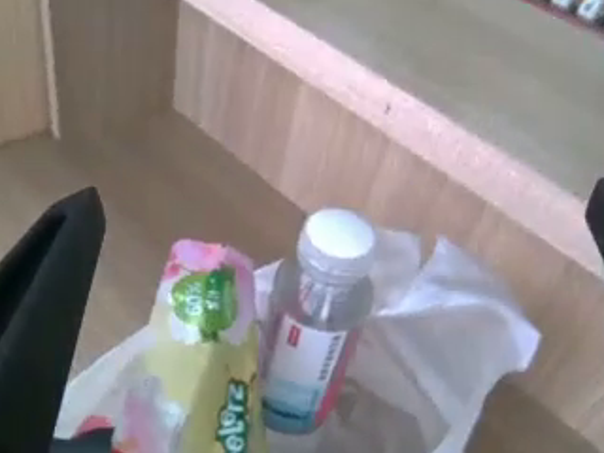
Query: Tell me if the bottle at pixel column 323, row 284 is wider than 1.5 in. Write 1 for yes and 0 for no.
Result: 1
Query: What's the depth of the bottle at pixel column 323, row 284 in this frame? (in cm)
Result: It's 31.5 cm away.
